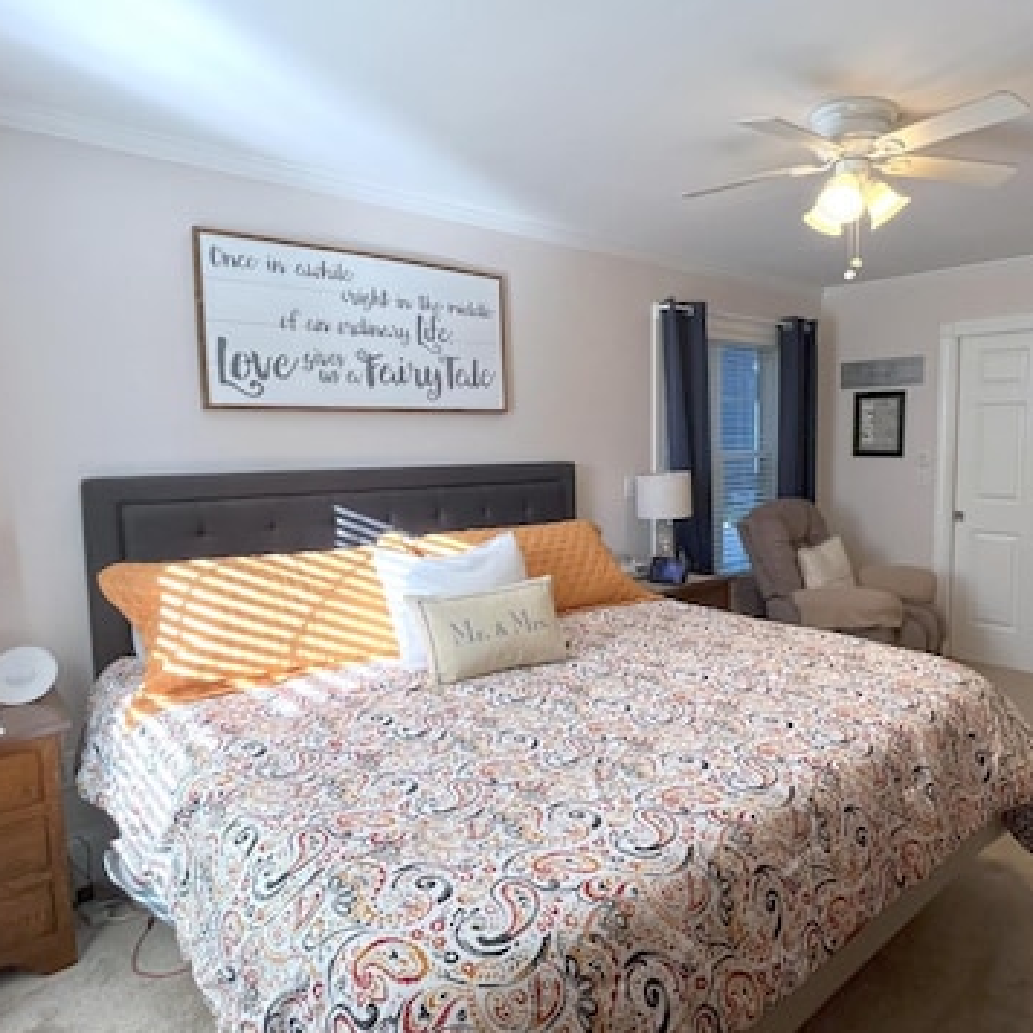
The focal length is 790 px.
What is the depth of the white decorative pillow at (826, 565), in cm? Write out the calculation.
Endpoints: (833, 535), (846, 587)
Actual size ≈ 30.4 cm
Size in pixels = √((846 - 833)² + (587 - 535)²) = 54 px
Distance = focal length · actual size / size in pixels = 790 · 30.4 / 54 = 444.7 cm
